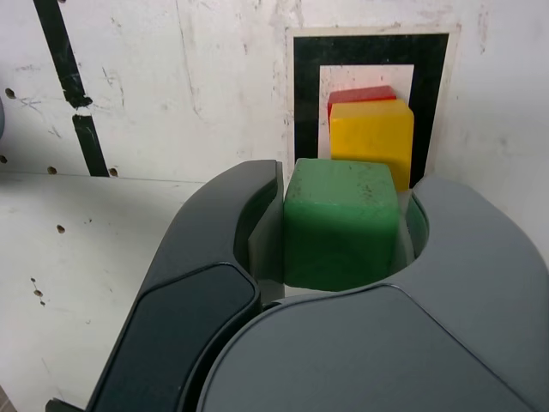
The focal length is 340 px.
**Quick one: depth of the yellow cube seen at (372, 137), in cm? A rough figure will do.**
16 cm

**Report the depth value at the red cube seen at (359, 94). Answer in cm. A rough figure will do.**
21 cm

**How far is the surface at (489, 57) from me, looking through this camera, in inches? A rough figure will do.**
8 in

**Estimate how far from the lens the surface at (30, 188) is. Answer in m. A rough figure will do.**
0.33 m

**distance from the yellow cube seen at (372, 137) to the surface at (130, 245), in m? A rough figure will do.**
0.27 m

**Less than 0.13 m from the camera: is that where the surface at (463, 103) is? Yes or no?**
No

